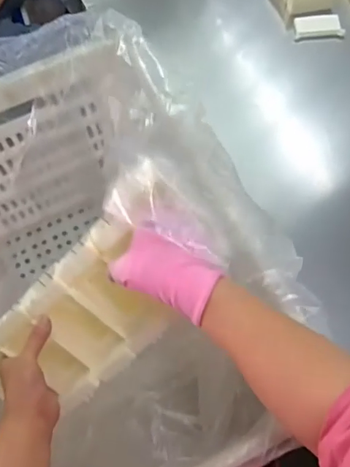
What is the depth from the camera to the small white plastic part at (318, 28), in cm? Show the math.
Edge pixels: (293, 33), (344, 29)
Actual span parallel to the image plane: about 8.3 cm
Span in the image = sqrt((344 - 293)^2 + (33 - 29)^2) = 51 px
Focal length: about 460 px
Depth = focal length * actual span / span in the image = 460 * 8.3 / 51 = 74.9 cm
